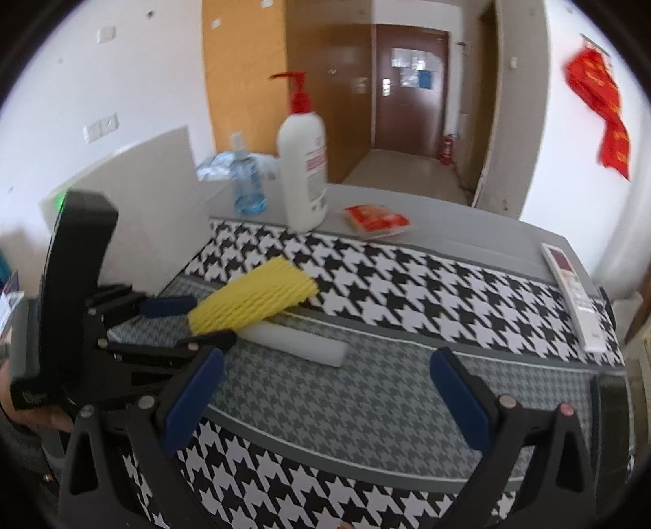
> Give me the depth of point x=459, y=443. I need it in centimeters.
12.3
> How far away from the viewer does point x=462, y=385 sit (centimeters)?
7.5
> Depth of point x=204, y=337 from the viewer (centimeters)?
15.6
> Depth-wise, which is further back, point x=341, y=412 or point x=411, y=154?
point x=411, y=154
